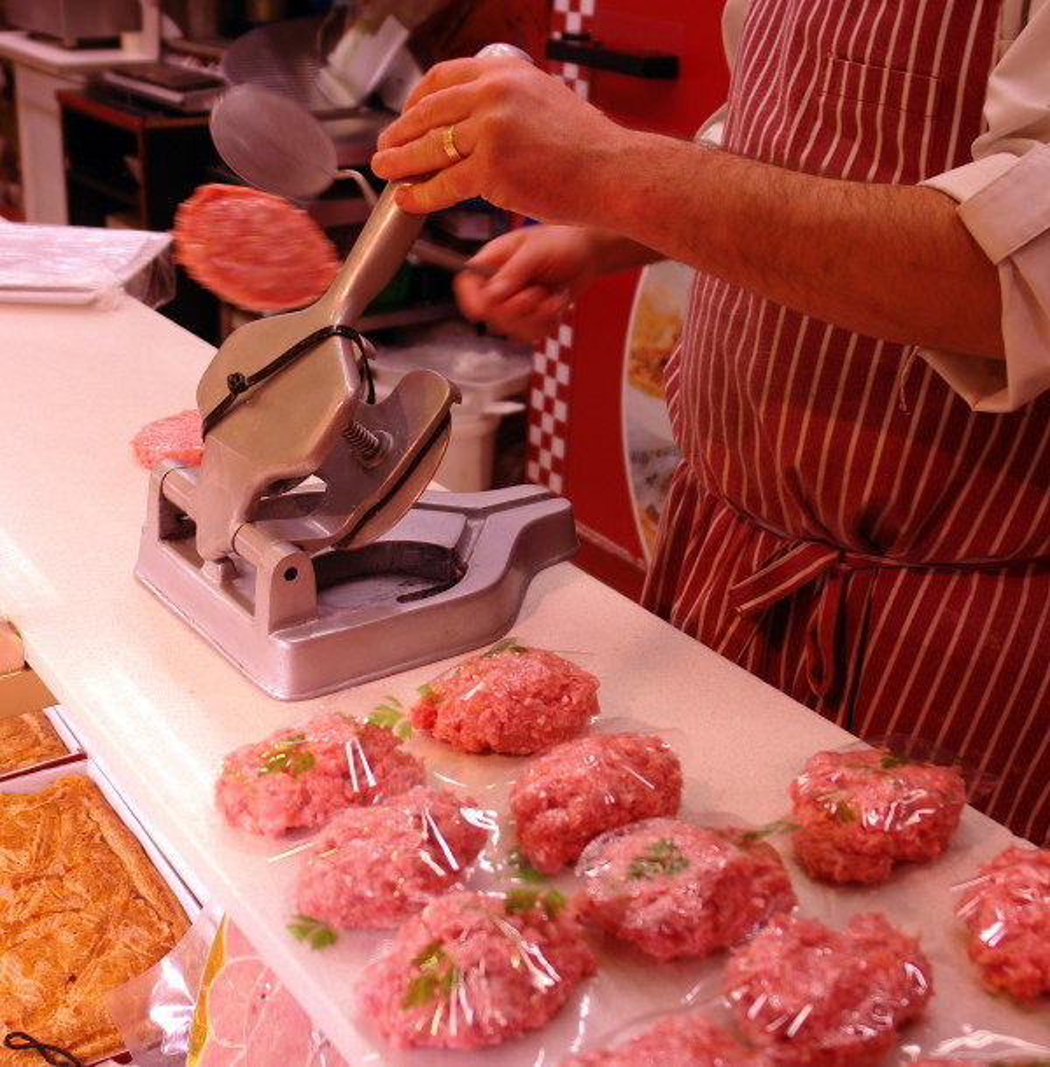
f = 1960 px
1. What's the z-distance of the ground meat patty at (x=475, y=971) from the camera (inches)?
36.6 inches.
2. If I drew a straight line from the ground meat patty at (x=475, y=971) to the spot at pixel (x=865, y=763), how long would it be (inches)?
10.6 inches.
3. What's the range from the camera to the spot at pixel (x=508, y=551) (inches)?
51.2 inches.
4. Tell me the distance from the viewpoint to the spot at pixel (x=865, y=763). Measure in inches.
42.3 inches.
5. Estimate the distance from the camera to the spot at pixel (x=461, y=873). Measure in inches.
39.9 inches.
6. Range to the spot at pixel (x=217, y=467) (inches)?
48.4 inches.
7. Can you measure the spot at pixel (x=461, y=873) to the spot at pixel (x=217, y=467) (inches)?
13.6 inches.
